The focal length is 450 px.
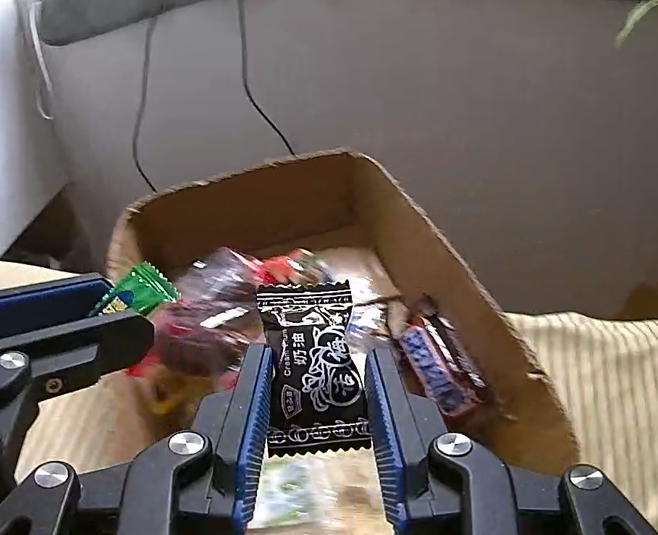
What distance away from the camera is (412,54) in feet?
1.466

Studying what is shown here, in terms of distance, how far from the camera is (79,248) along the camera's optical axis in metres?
0.766

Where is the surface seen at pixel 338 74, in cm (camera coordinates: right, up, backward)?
(1.2, 22.1, -47.9)

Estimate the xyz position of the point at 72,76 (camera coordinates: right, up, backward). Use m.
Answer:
(-0.370, 0.273, -0.524)

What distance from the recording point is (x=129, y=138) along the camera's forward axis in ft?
1.903

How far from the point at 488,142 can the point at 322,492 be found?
459 mm

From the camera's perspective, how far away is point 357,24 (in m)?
0.434

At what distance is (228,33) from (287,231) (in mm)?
293

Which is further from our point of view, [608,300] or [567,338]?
[608,300]

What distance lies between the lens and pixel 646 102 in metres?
0.409

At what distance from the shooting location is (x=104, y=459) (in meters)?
0.209

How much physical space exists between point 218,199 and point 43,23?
0.481 meters

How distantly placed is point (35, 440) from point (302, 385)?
208mm

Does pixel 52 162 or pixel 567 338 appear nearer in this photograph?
pixel 567 338

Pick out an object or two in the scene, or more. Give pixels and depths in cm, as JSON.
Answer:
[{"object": "black candy", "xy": [315, 365], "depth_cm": 11.7}, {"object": "flat pale bag", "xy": [304, 485], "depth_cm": 16.3}]

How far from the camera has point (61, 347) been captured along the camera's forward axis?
0.102m

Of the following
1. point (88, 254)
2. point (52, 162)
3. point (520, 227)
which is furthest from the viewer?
point (88, 254)

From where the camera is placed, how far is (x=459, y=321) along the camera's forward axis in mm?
221
